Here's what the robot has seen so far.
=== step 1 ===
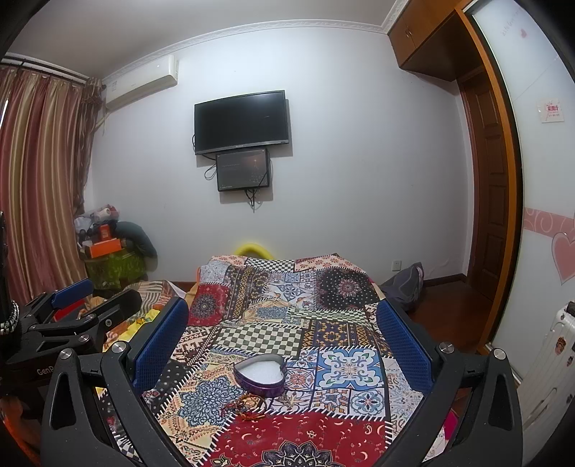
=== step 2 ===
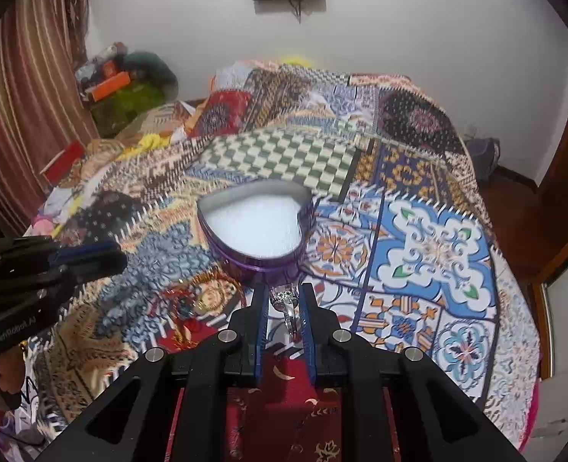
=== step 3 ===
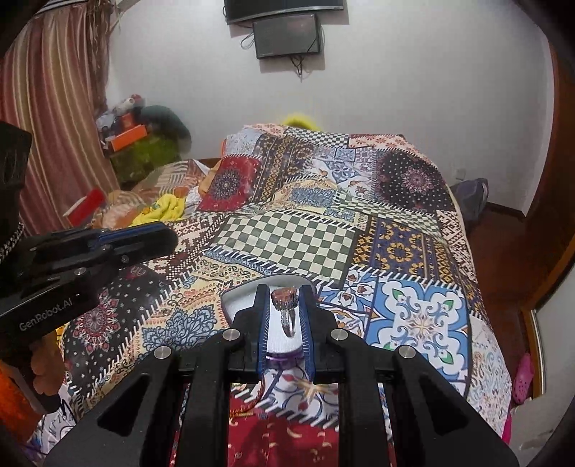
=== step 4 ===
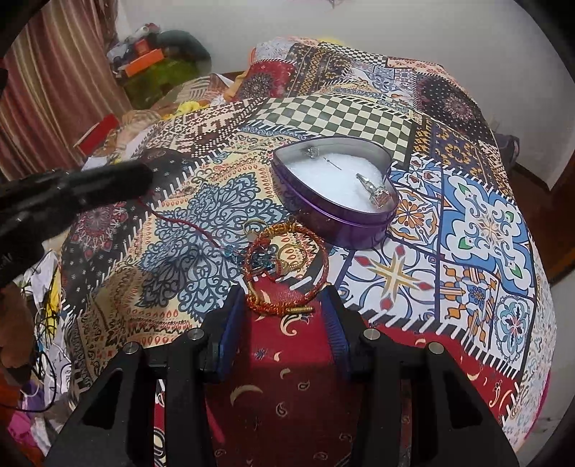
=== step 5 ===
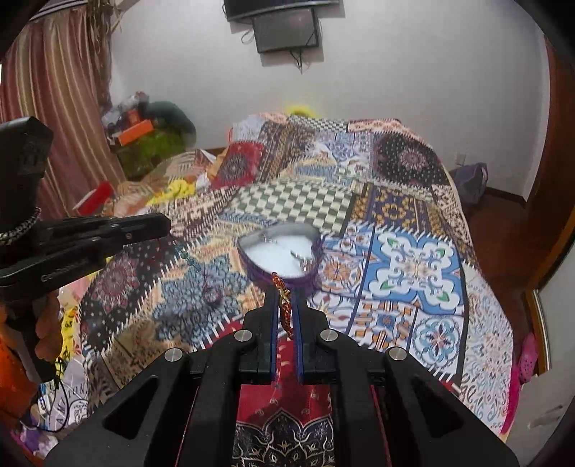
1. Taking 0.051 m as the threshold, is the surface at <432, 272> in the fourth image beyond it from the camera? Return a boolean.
True
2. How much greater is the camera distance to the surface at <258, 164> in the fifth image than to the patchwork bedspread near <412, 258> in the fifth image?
Around 0.42 m.
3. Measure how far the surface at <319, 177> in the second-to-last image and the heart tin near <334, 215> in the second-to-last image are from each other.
Around 0.04 m.
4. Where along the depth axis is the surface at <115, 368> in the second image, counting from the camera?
Around 0.11 m.
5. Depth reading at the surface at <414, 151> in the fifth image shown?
Around 0.58 m.
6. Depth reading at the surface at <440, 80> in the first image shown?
Around 1.30 m.
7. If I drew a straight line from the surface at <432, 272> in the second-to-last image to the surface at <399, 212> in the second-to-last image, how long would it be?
Around 0.06 m.
